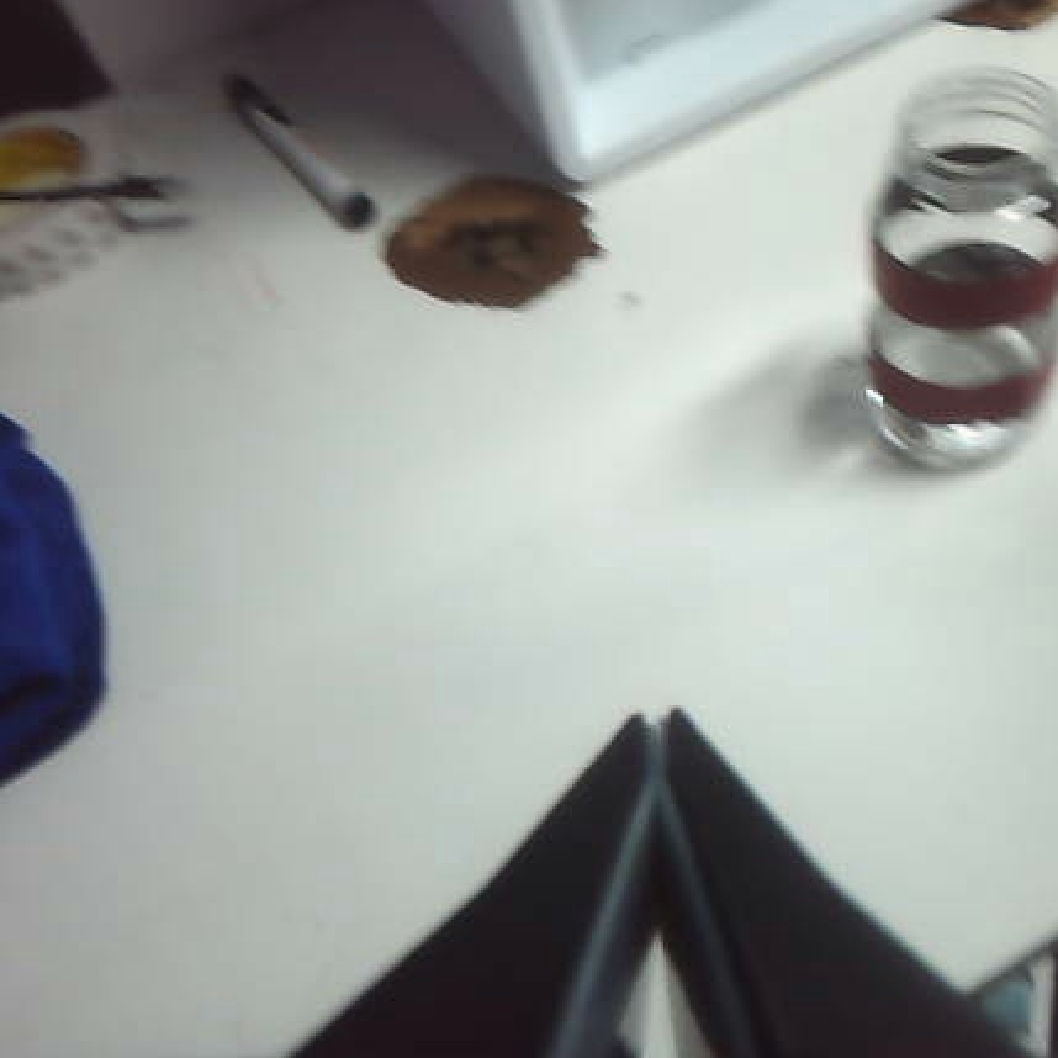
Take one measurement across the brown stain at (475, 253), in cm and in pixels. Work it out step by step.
True size ≈ 8.4 cm
Endpoints: (416, 287), (572, 198)
Size in the image = √((572 - 416)² + (287 - 198)²) = 180 px
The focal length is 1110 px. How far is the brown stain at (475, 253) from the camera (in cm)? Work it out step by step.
Distance from the camera = focal length × true size / size in the image = 1110 × 8.4 / 180 = 51.8 cm
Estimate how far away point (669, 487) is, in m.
0.421
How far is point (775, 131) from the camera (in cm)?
52.5
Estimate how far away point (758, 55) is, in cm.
53.0
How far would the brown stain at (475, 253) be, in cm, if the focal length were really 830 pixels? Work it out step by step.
Distance from the camera = focal length × true size / size in the image = 830 × 8.4 / 180 = 38.7 cm
